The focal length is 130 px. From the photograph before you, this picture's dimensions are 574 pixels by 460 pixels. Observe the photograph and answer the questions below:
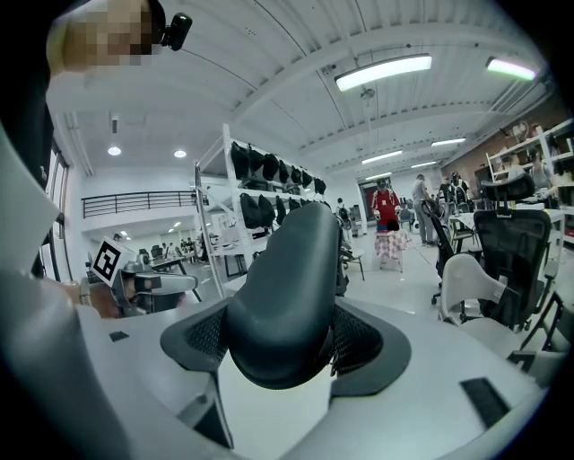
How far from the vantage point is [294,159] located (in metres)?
3.36

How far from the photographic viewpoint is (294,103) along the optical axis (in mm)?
1640

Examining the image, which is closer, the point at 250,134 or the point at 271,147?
the point at 250,134

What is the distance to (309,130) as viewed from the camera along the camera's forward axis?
240.1cm

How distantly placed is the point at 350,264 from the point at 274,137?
3104mm

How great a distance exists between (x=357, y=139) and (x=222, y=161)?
136.17 inches

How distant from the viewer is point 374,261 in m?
2.49

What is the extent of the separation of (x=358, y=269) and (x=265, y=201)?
89.98 inches

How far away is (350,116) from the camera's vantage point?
201.3 cm

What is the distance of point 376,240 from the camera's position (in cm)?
206.2

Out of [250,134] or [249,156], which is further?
[250,134]

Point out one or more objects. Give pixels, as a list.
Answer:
- case (287, 287)

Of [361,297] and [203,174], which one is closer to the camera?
[203,174]

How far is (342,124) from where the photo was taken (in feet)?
7.46

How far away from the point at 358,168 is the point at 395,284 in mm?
4134

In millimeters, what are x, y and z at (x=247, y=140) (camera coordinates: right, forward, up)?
(-705, 2237, 1676)

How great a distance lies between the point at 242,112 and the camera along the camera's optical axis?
1447 mm

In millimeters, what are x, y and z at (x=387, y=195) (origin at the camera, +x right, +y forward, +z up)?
(1863, 2046, 610)
